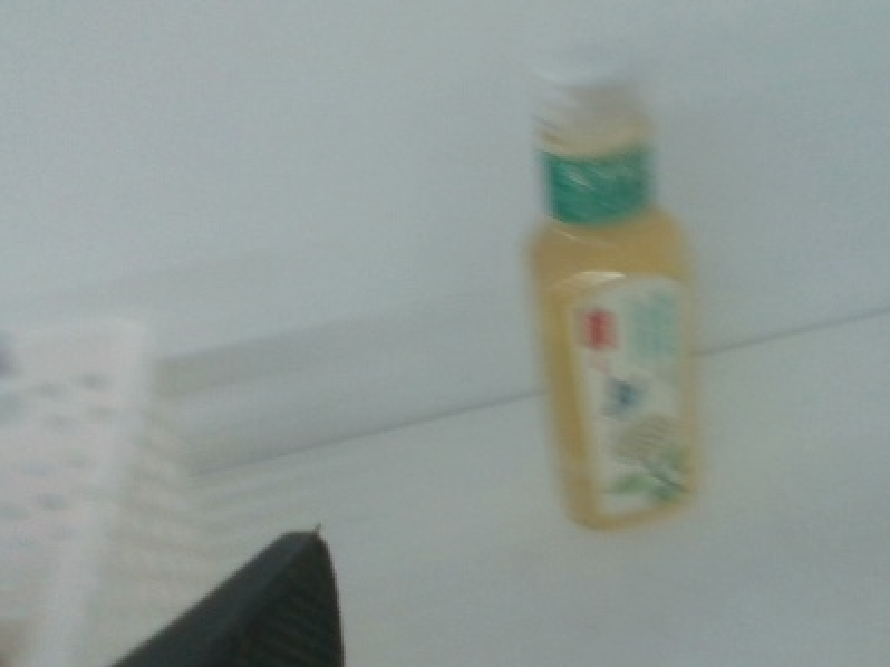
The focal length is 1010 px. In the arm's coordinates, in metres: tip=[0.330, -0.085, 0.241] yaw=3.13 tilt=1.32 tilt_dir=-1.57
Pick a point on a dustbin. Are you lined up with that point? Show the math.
Dustbin: pixel (50, 440)
Going straight down, the gripper lands: below the picture
Gap right in the picture ≈ -0.216 m
Gap up in the picture ≈ 0.209 m
Picture right, in the arm's axes = (cos(yaw), sin(yaw)) = (cos(3.13), sin(3.13)) = (-1.000, 0.012)
Picture up, in the arm's axes = (-sin(yaw), cos(yaw)) = (-0.012, -1.000)
Move = gap right × picture right + gap up × picture up = -0.216 × (-1.000, 0.012) + 0.209 × (-0.012, -1.000) = (0.213, -0.212) m
New position = tip + move = (0.330, -0.085) + (0.213, -0.212) = (0.543, -0.297) m
Length of the move = √(0.213² + (-0.212)²) = 0.301 m
Lined up (within 0.02 m)? 0.301 ≥ 0.02, so no
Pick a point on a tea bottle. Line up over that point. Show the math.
Tea bottle: pixel (614, 320)
Going straight down, the gripper lands: below the picture
Gap right in the picture ≈ -0.004 m
Gap up in the picture ≈ 0.238 m
Picture right, in the arm's axes = (cos(yaw), sin(yaw)) = (cos(3.13), sin(3.13)) = (-1.000, 0.012)
Picture up, in the arm's axes = (-sin(yaw), cos(yaw)) = (-0.012, -1.000)
Move = gap right × picture right + gap up × picture up = -0.004 × (-1.000, 0.012) + 0.238 × (-0.012, -1.000) = (0.001, -0.238) m
New position = tip + move = (0.330, -0.085) + (0.001, -0.238) = (0.331, -0.323) m
Length of the move = √(0.001² + (-0.238)²) = 0.238 m
Lined up to begin with (within 0.02 m)? 0.238 ≥ 0.02, so no
